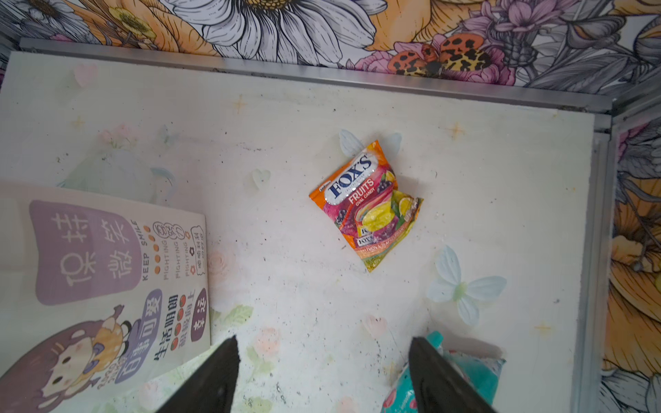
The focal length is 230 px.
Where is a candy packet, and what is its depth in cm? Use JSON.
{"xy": [365, 204], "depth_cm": 34.4}
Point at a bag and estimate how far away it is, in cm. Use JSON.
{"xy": [107, 285], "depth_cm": 19.9}
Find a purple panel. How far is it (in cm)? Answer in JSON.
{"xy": [86, 250], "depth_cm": 18.3}
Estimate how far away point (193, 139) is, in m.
0.424
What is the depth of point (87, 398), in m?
0.197
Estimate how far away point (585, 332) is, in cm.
33.5
